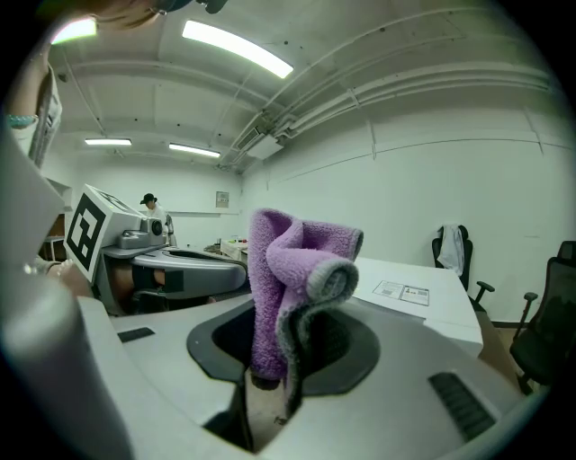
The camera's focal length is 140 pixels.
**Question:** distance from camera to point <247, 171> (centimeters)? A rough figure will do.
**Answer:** 453 centimeters from the camera.

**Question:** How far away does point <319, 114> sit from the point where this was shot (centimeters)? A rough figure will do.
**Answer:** Approximately 172 centimeters.

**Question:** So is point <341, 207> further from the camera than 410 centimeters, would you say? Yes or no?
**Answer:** no

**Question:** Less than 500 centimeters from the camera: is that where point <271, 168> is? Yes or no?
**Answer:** yes

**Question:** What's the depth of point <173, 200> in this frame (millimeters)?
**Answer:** Depth: 3300 millimeters.

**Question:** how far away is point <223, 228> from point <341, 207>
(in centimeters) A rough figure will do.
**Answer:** My estimate is 394 centimeters.

